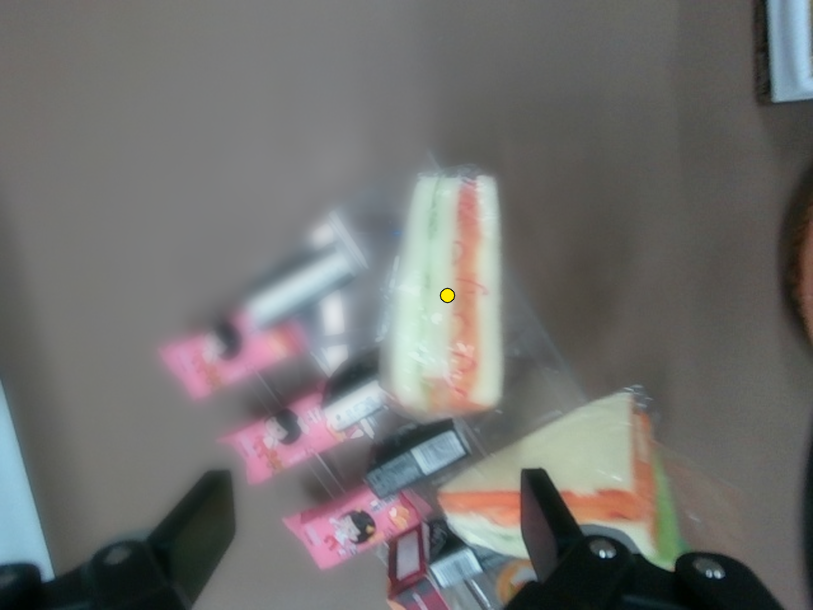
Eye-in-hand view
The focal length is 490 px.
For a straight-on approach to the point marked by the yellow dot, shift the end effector 0.026 m to the right and 0.048 m up.
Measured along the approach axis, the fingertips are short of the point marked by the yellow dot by 0.079 m.
